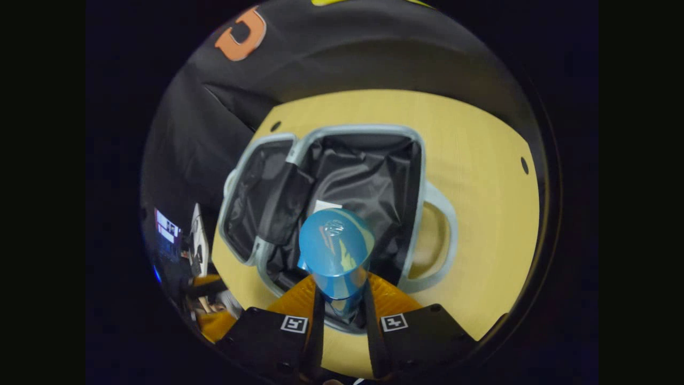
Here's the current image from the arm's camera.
<question>depth of the spot at column 441, row 199
[A] 10.9 centimeters [B] 19.9 centimeters [C] 5.9 centimeters</question>
<answer>[B]</answer>
<question>Checking: how far is the round cap located at column 335, row 254 from my camera right now?
[A] 15.2 centimeters [B] 3.5 centimeters [C] 7.3 centimeters</question>
<answer>[C]</answer>
<question>camera to the spot at column 354, row 129 distance pls
[A] 53.0 centimeters [B] 109.8 centimeters [C] 25.5 centimeters</question>
<answer>[C]</answer>
<question>I'd like the distance from the camera to the spot at column 337, row 228.
[A] 4.0 centimeters [B] 7.8 centimeters</question>
<answer>[B]</answer>
<question>Now determine: the spot at column 370, row 300 or the spot at column 339, row 254, which is farther from the camera?
[A] the spot at column 370, row 300 [B] the spot at column 339, row 254</question>
<answer>[A]</answer>
<question>Report the point-to-point distance between the round cap located at column 335, row 254 and the spot at column 359, row 247.</question>
<answer>1.1 centimeters</answer>
